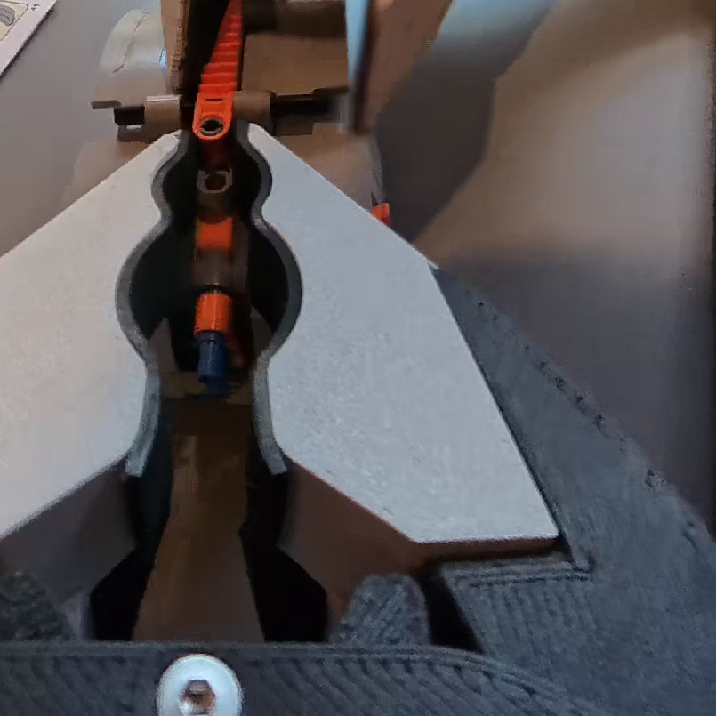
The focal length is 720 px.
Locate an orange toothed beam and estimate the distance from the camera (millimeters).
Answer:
(221,60), 146 millimeters

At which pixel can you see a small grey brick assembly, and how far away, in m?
(295, 41), 0.155 m

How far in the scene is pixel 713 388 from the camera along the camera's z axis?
0.182m

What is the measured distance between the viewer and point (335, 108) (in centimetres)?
15.0

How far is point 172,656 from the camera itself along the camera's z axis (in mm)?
57

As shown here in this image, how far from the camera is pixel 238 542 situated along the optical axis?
0.169m

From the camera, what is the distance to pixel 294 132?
0.483 ft
